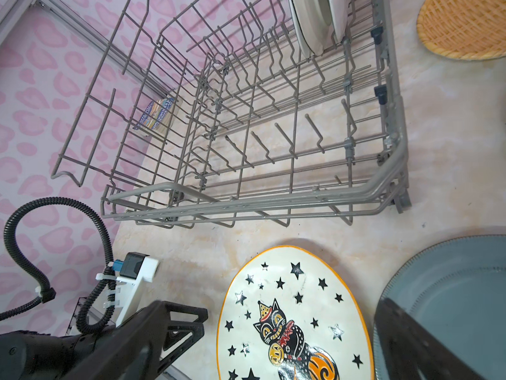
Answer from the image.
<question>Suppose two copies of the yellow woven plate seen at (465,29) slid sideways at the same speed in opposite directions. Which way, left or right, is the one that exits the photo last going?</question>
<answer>left</answer>
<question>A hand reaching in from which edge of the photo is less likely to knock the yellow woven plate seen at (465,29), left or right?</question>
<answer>left</answer>
